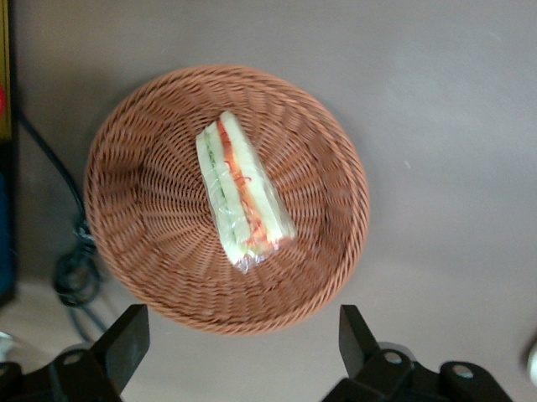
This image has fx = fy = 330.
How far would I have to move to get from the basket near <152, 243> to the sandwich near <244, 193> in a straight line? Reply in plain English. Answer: approx 0.181 m
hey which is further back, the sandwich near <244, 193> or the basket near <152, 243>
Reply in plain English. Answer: The basket is deeper.
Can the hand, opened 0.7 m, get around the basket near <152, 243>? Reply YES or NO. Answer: YES
